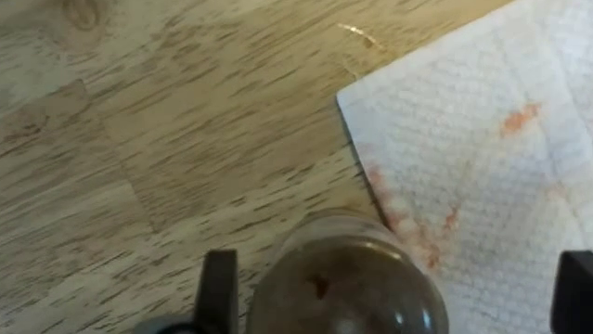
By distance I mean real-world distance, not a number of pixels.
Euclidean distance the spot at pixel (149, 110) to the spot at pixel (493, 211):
130mm
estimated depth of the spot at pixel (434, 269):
246mm
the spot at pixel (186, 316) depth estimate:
253mm
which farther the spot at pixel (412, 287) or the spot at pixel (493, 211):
the spot at pixel (493, 211)
